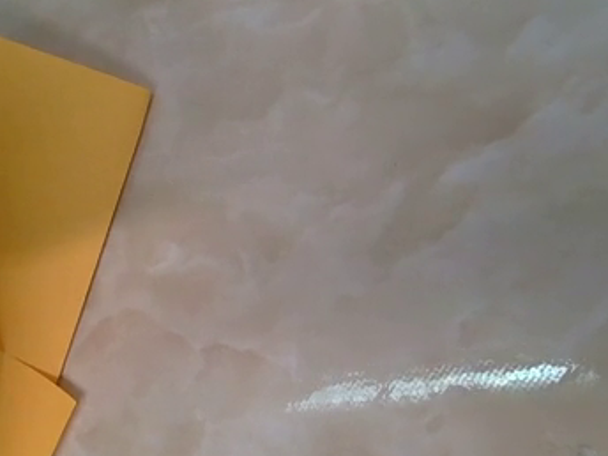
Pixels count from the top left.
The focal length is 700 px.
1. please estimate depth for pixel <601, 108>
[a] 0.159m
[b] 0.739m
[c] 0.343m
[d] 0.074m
[a]
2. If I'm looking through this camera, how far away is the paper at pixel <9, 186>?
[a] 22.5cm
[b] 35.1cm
[a]
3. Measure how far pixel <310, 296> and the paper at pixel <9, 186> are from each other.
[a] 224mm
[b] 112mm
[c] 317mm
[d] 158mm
[b]
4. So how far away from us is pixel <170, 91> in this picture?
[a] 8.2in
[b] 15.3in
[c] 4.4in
[a]
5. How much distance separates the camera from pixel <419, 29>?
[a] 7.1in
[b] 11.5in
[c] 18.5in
[a]
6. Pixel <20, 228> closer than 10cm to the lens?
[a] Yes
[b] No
[b]
